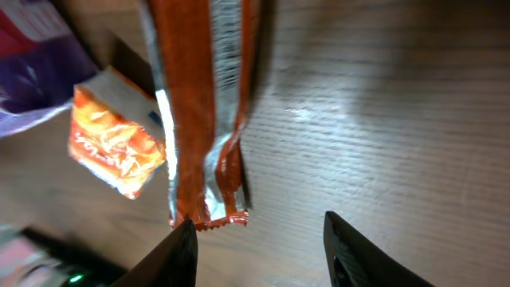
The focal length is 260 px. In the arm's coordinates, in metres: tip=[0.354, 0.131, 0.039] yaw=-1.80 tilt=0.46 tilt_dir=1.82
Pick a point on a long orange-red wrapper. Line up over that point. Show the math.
Long orange-red wrapper: pixel (201, 41)
Going straight down, the gripper lands at: (292, 157)
Error right in the picture ≈ -0.030 m
Error up in the picture ≈ 0.060 m
Picture right, in the arm's axes = (cos(yaw), sin(yaw)) = (cos(-1.80), sin(-1.80)) = (-0.227, -0.974)
Picture up, in the arm's axes = (-sin(yaw), cos(yaw)) = (0.974, -0.227)
Move = error right · picture right + error up · picture up = -0.030 · (-0.227, -0.974) + 0.060 · (0.974, -0.227) = (0.065, 0.016) m
Target = tip + move = (0.354, 0.131) + (0.065, 0.016) = (0.419, 0.147) m
Distance to move = √(0.065² + 0.016²) = 0.067 m
Lined up before moving (within 0.02 m)? 0.067 ≥ 0.02, so no
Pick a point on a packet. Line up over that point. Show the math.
Packet: pixel (117, 138)
Going straight down, the gripper lands at: (292, 157)
Error right in the picture ≈ -0.086 m
Error up in the picture ≈ 0.006 m
Picture right, in the arm's axes = (cos(yaw), sin(yaw)) = (cos(-1.80), sin(-1.80)) = (-0.227, -0.974)
Picture up, in the arm's axes = (-sin(yaw), cos(yaw)) = (0.974, -0.227)
Move = error right · picture right + error up · picture up = -0.086 · (-0.227, -0.974) + 0.006 · (0.974, -0.227) = (0.025, 0.082) m
Target = tip + move = (0.354, 0.131) + (0.025, 0.082) = (0.379, 0.213) m
Distance to move = √(0.025² + 0.082²) = 0.086 m
Lined up before moving (within 0.02 m)? 0.086 ≥ 0.02, so no
